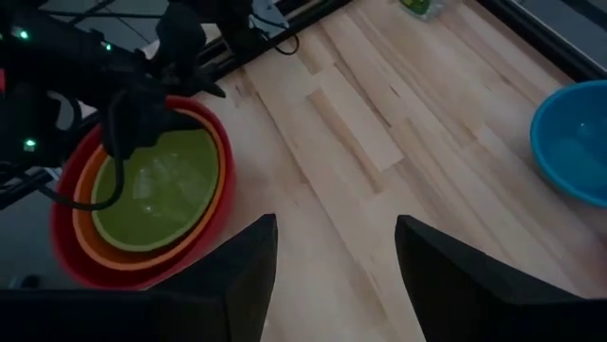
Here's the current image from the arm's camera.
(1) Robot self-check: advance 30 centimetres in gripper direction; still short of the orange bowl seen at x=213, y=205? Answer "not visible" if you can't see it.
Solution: Nope.
